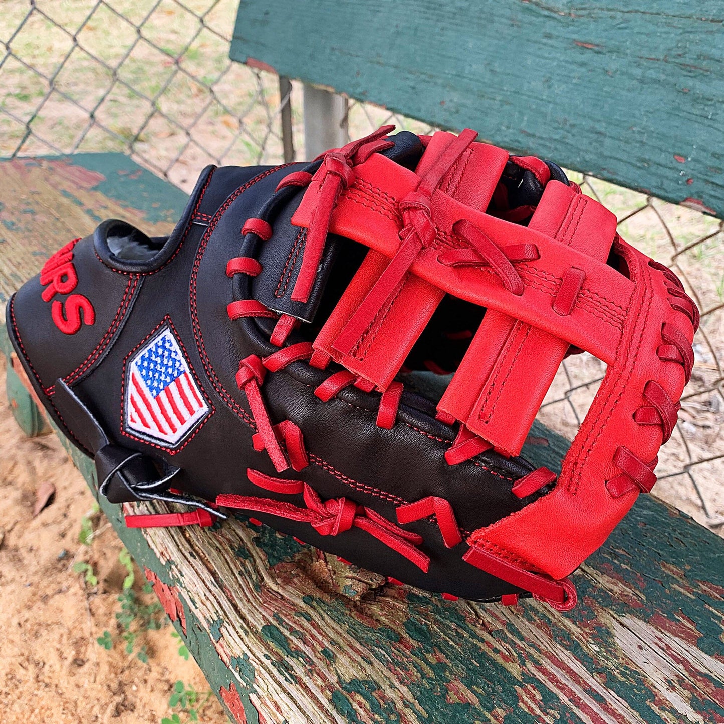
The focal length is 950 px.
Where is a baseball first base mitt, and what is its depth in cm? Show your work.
Pixel: (367, 359)
Edges: (7, 323), (681, 385)
Apparent span = sqrt((681 - 7)^2 + (385 - 323)^2) = 677 px
Physical span ≈ 30.1 cm
Depth = focal length * physical span / apparent span = 950 * 30.1 / 677 = 42.2 cm
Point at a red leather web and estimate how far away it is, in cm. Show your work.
Pixel: (499, 357)
Edges: (315, 173), (630, 502)
Apparent span = sqrt((630 - 315)^2 + (502 - 173)^2) = 455 px
Physical span ≈ 19.3 cm
Depth = focal length * physical span / apparent span = 950 * 19.3 / 455 = 40.3 cm
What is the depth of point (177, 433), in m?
0.472
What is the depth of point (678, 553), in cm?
50.8
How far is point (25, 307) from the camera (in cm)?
52.1
